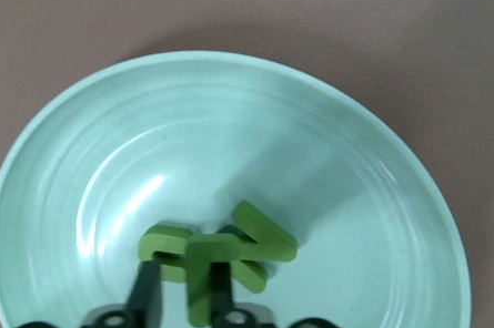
Input: The gripper needs to line up with the green plate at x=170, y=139; what side-to-side move does that take? Use m. Tell me briefly.
Output: Should be 0.008 m to the left.
Input: what's the forward distance to the green plate from the fingertips along the tool axis
Use m. Answer in a sentence.
Output: I'd say 0.033 m.
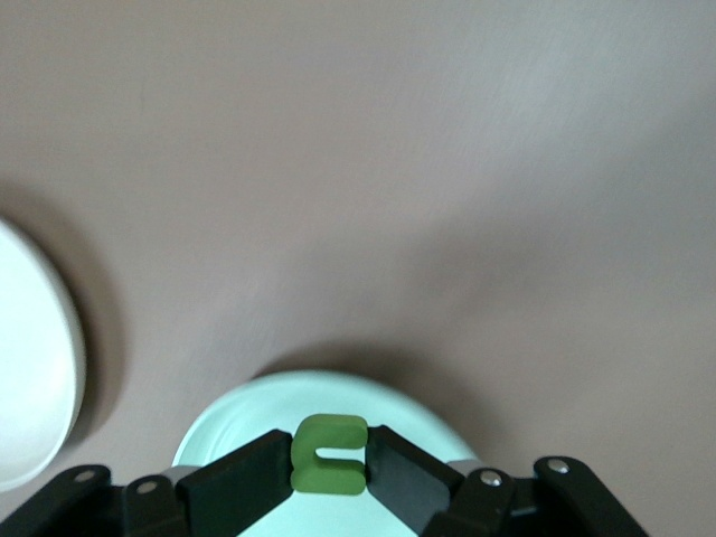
Input: The gripper needs to line up with the small green letter; what side-to-side move does that take? Use m. Tell me briefly.
Output: Should be 0.004 m to the left.
